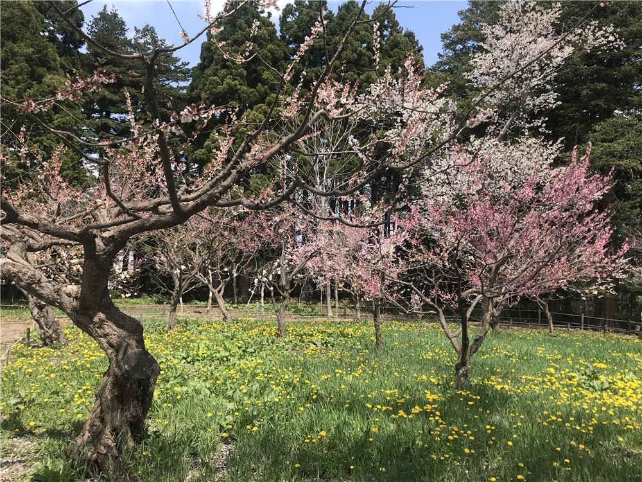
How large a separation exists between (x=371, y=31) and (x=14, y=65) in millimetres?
19274

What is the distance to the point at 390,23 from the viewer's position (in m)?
23.7

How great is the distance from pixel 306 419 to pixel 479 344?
10.2 ft

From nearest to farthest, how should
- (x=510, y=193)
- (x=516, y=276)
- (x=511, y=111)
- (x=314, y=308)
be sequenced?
(x=516, y=276), (x=510, y=193), (x=511, y=111), (x=314, y=308)

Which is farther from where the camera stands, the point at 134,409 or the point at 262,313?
the point at 262,313

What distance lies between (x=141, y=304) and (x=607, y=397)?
83.6 feet

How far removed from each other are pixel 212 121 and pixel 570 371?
941 inches

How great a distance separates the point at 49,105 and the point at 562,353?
10.6m

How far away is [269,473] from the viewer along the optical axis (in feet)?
10.8

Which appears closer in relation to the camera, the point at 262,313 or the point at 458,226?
the point at 458,226

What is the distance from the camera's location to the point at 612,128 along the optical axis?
1650 centimetres

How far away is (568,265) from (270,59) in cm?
1829

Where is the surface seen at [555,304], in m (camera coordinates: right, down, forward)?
(13.64, 3.69, 22.78)

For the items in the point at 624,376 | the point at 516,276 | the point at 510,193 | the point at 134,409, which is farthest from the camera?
the point at 510,193

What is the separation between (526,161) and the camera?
16.0 meters

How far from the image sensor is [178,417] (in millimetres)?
4539

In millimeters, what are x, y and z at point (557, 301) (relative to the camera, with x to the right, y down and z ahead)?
(13687, 3473, 22609)

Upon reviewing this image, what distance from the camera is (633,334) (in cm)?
1627

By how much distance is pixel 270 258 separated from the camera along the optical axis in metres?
26.8

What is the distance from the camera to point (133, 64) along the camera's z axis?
1853 centimetres

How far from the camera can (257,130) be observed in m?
2.85

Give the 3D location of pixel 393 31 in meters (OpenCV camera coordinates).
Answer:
(4.31, -12.47, 23.33)

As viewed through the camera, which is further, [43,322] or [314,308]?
[314,308]
